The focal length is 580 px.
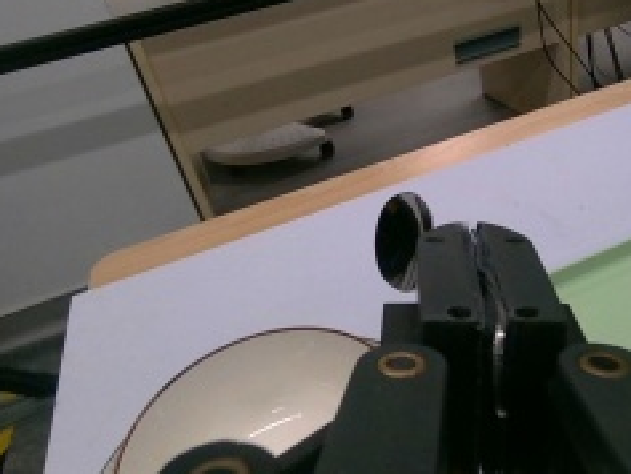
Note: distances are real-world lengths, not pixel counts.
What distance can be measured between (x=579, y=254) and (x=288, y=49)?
123.2 cm

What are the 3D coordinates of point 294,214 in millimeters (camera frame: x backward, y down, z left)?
(-562, -21, 18)

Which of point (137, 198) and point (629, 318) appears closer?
point (629, 318)

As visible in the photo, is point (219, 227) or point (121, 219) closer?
point (219, 227)

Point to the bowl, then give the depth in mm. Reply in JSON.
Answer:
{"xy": [246, 406], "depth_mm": 278}

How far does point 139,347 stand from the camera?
0.416m

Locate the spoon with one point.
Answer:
(400, 240)

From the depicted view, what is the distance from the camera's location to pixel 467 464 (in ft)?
0.270

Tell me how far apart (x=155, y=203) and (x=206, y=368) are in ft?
4.168

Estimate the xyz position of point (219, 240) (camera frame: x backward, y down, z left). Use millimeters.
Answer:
(-553, 4, 85)

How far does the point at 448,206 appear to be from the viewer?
46.9 cm

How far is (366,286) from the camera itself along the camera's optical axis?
1.338ft

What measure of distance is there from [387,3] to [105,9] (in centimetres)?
64.9

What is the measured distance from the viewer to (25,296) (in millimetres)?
1510

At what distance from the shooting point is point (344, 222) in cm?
48.7

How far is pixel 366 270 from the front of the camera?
42.4 cm

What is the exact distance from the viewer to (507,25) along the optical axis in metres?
1.530

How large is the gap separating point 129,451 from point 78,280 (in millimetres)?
1377

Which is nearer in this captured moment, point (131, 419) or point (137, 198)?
point (131, 419)
